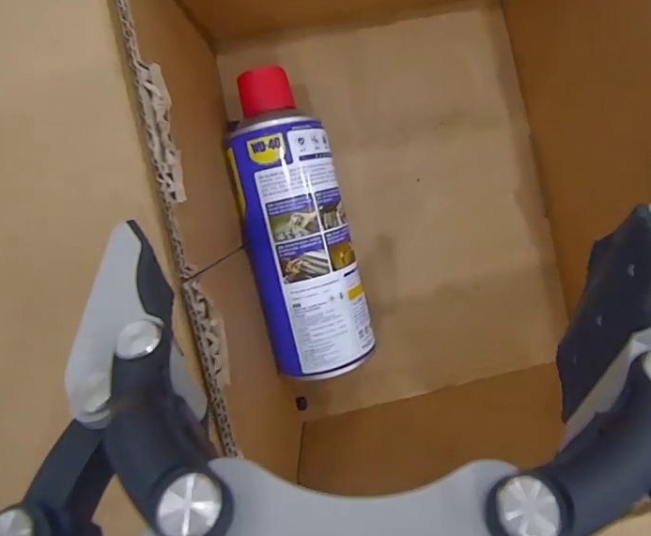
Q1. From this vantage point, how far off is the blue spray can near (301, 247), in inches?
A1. Approx. 10.5 in

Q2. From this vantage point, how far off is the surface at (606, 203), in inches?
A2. Approx. 9.8 in

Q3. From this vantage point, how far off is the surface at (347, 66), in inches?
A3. Approx. 12.2 in

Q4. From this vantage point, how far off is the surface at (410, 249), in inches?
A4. Approx. 13.0 in

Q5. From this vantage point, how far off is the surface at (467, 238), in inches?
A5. Approx. 13.0 in

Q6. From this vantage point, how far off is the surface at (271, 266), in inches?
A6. Approx. 10.8 in

